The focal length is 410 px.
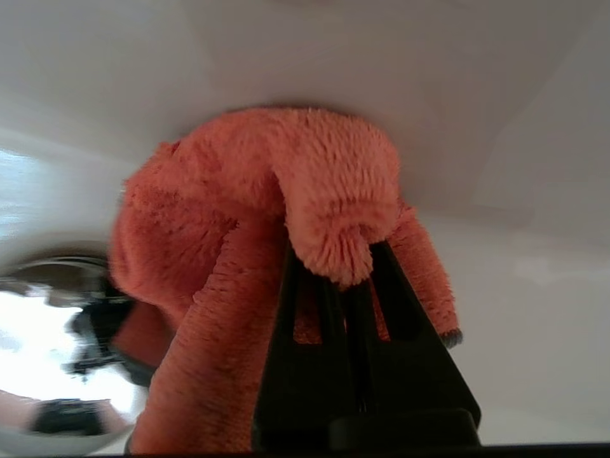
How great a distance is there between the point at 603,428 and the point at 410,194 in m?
0.125

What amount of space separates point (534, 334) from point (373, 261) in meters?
0.092

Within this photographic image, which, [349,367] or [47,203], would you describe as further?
[47,203]

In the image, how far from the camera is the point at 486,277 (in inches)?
5.79

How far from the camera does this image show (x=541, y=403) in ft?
0.531

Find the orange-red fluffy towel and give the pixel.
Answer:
[252, 191]

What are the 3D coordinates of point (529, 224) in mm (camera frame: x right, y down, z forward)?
(76, -1, 137)

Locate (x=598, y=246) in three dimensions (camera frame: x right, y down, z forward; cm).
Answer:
(10.1, 0.6, 13.9)

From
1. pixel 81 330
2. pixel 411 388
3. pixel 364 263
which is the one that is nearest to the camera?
pixel 411 388

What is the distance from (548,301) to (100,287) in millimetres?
158

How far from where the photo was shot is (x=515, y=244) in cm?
14.1

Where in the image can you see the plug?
(37,356)

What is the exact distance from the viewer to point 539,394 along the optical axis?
16.1 cm

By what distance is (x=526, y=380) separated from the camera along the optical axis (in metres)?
0.160

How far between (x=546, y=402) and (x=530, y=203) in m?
0.085

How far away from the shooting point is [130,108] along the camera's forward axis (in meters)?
0.118

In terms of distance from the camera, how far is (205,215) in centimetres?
11.4

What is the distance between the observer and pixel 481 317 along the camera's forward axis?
15.3 centimetres

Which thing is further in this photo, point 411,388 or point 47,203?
point 47,203
